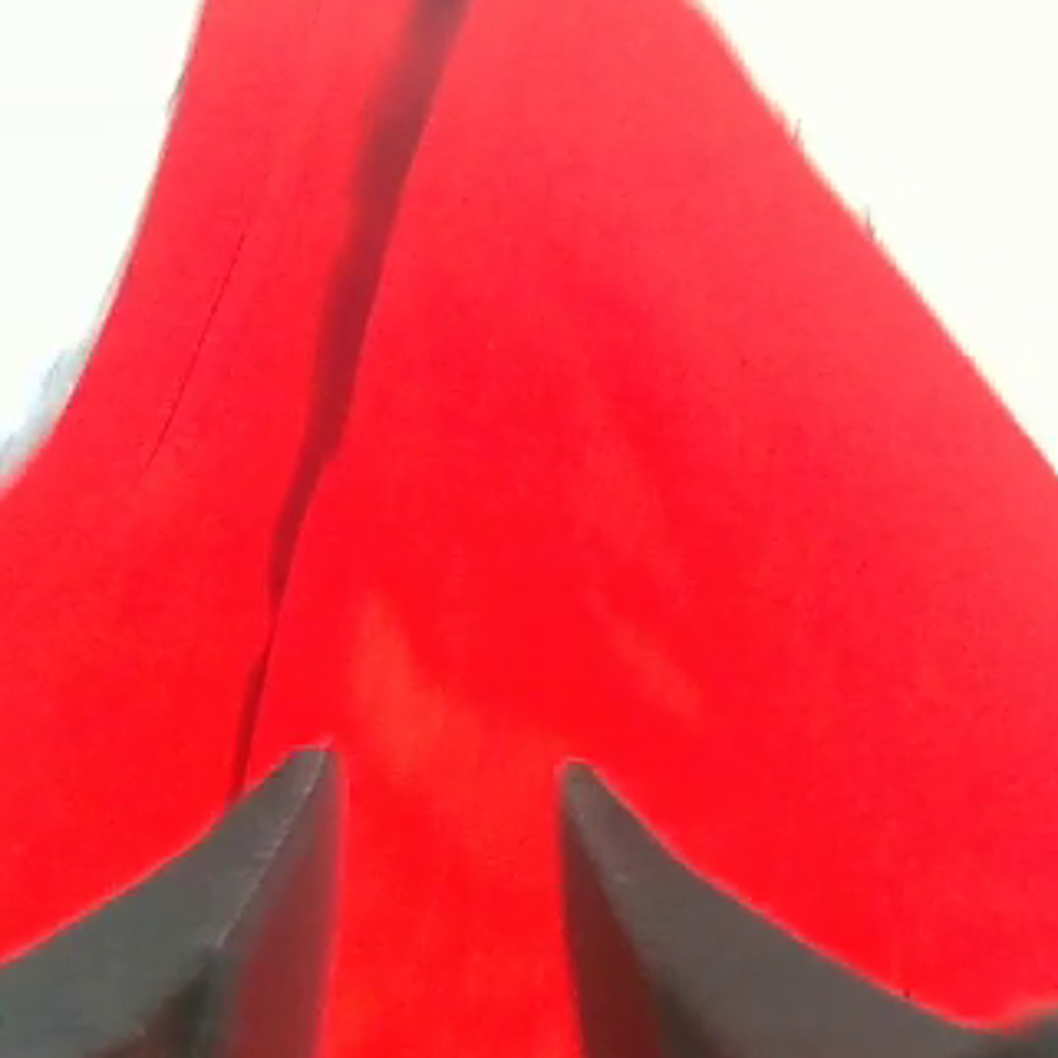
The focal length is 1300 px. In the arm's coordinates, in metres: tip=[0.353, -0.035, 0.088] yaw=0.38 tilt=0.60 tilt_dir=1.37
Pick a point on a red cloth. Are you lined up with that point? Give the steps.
Red cloth: pixel (499, 308)
Spot straight below the gripper: (284, 584)
Error right in the image ≈ 0.036 m
Error up in the image ≈ 0.043 m
Image right, in the arm's axes = (cos(yaw), sin(yaw)) = (cos(0.38), sin(0.38)) = (0.929, 0.371)
Image up, in the arm's axes = (-sin(yaw), cos(yaw)) = (-0.371, 0.929)
Move = error right · image right + error up · image up = 0.036 · (0.929, 0.371) + 0.043 · (-0.371, 0.929) = (0.017, 0.053) m
Goal = tip + move = (0.353, -0.035) + (0.017, 0.053) = (0.370, 0.018) m
Distance to move = √(0.017² + 0.053²) = 0.056 m
Lined up (within 0.02 m)? 0.056 ≥ 0.02, so no
